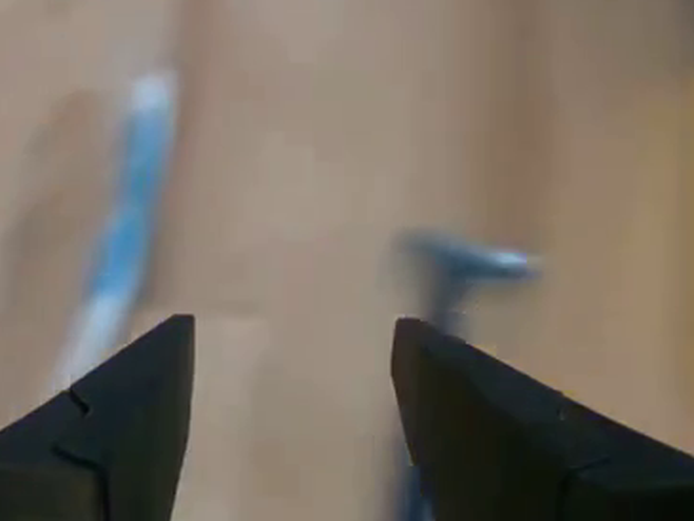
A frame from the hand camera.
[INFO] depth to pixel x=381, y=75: 0.231 meters.
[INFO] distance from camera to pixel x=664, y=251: 0.225 meters.
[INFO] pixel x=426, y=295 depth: 0.215 meters.
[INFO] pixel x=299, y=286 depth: 0.212 meters.
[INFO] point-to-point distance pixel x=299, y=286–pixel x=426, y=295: 0.043 meters.
